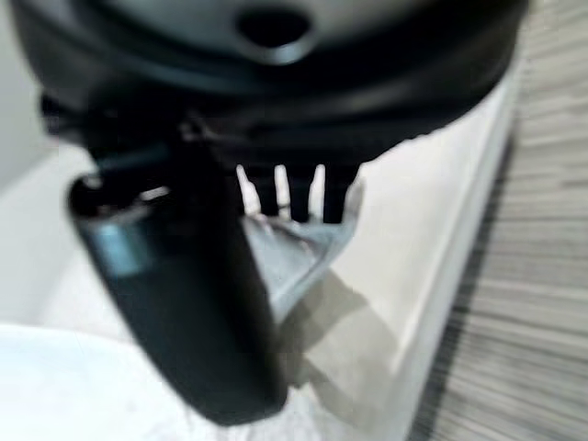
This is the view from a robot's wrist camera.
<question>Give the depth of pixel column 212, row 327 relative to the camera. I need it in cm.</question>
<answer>6.7cm.</answer>
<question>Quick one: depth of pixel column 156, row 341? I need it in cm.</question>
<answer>6.5cm.</answer>
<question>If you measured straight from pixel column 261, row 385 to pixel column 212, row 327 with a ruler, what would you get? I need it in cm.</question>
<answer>3.0cm.</answer>
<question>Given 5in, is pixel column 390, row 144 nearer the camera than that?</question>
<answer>Yes.</answer>
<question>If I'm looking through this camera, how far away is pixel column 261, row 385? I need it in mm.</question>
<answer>83mm.</answer>
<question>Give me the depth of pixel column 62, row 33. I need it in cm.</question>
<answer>4.2cm.</answer>
